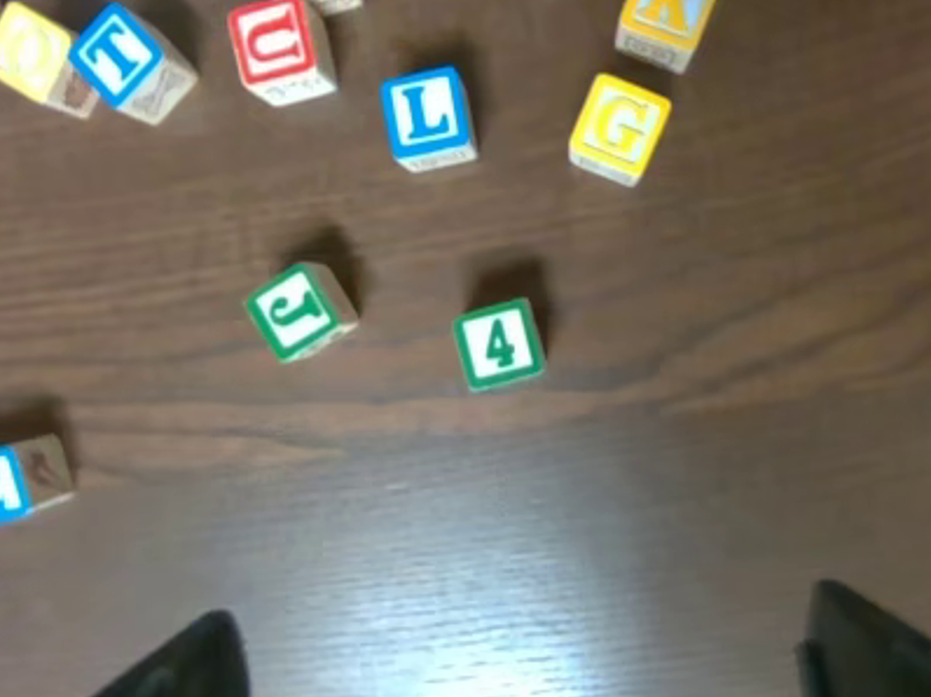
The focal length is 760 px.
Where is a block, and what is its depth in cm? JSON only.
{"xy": [621, 125], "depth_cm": 28.2}
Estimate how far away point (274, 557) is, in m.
0.345
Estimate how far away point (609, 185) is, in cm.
31.5
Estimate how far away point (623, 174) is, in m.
0.293
